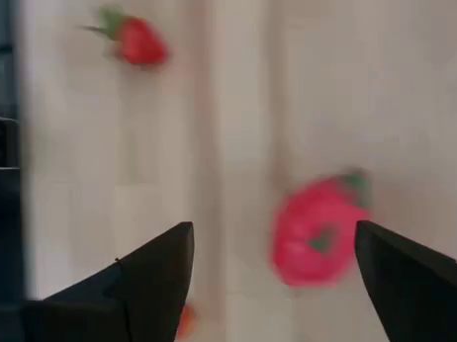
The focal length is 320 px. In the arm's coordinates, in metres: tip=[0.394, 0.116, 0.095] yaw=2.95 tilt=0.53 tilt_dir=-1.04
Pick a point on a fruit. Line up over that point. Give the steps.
Fruit: pixel (318, 232)
Where the gripper would land: (303, 220)
Error right in the picture ≈ 0.007 m
Error up in the picture ≈ -0.006 m
Picture right, in the arm's axes = (cos(yaw), sin(yaw)) = (cos(2.95), sin(2.95)) = (-0.982, 0.190)
Picture up, in the arm's axes = (-sin(yaw), cos(yaw)) = (-0.190, -0.982)
Move = error right * picture right + error up * picture up = 0.007 * (-0.982, 0.190) + (-0.006) * (-0.190, -0.982) = (-0.006, 0.007) m
Goal = tip + move = (0.394, 0.116) + (-0.006, 0.007) = (0.388, 0.123) m
Distance to move = sqrt((-0.006)^2 + 0.007^2) = 0.009 m
Already lined up (within 0.02 m)? 0.009 < 0.02, so yes
